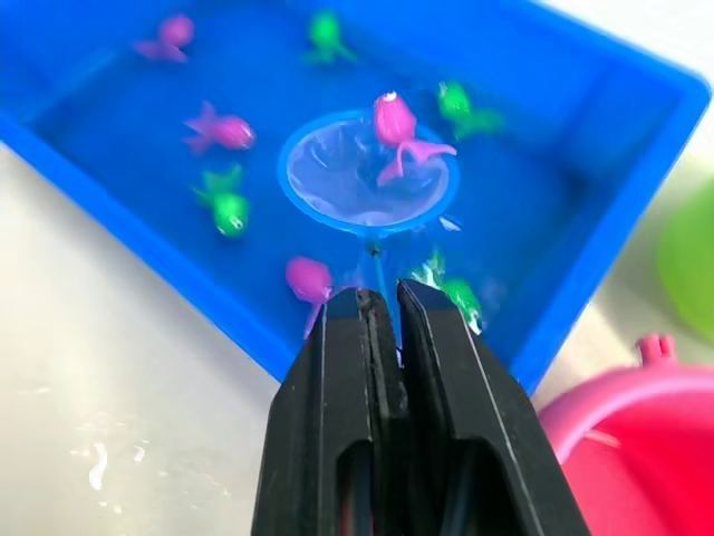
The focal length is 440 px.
The surface at (464, 337) lies at a distance from the surface at (345, 334) of about 1.9 centimeters.
Looking through the camera, the surface at (291, 156) is about 19.3 centimeters away.
Of the surface at (219, 514) and the surface at (464, 337), the one in front from the camera's view is the surface at (464, 337).
From the viewpoint of this photo, the surface at (180, 474) is 20.3 centimeters away.
